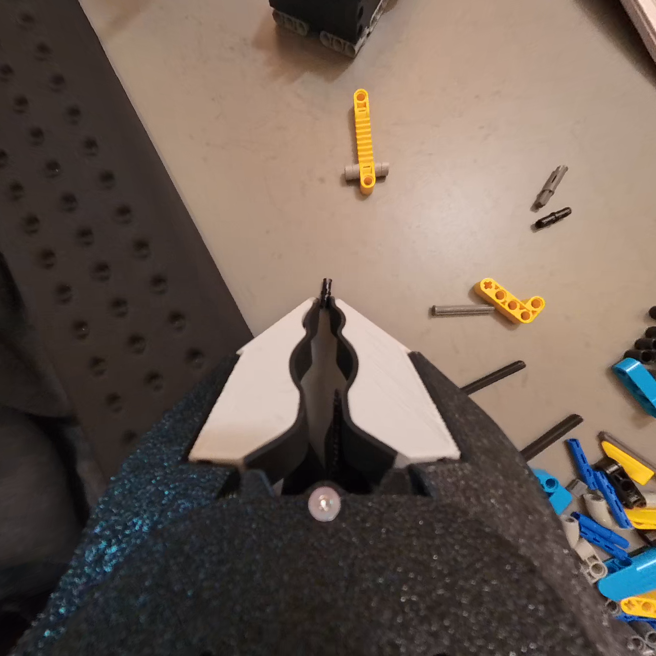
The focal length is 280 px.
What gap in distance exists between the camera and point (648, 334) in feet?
0.463

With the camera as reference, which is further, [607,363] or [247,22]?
[247,22]

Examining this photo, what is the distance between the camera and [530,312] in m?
0.140

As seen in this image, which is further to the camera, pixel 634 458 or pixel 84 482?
pixel 84 482

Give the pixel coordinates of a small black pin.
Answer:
(326, 288)

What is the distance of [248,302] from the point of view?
0.520 ft

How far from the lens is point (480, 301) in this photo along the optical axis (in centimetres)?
15.0

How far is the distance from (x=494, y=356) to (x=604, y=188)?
0.108 meters

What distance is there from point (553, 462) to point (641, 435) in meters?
0.046

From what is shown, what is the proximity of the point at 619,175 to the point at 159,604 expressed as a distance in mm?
243

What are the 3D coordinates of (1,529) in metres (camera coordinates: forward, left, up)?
(0.163, 0.194, -0.119)

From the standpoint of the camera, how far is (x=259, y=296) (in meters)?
0.158

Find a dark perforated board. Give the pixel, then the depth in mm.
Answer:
(71, 213), 147 mm

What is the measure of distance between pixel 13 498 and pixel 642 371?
0.349m

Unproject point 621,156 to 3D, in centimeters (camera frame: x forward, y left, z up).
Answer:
(14.8, -15.8, 9.2)

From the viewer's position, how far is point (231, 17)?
0.553 ft

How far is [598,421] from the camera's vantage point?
14.1 centimetres

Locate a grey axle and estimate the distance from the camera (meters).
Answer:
(461, 310), 0.147 meters

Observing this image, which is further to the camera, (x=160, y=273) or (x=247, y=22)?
(x=247, y=22)

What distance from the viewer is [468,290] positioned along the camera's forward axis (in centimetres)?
15.0
